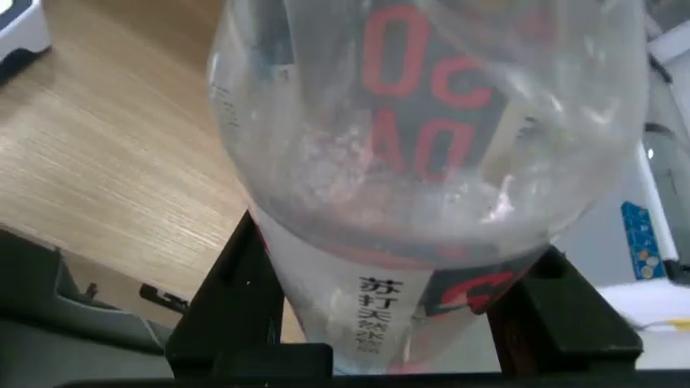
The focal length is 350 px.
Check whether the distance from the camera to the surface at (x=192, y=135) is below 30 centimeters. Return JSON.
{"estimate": false}
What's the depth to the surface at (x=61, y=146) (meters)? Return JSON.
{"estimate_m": 0.381}
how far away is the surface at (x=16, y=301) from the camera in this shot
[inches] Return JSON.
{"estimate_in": 33.2}
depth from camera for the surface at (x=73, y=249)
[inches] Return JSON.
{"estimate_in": 14.2}
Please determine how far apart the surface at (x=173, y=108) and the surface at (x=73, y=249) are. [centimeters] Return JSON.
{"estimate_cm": 20.5}
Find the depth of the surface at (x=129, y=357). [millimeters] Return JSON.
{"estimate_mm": 928}
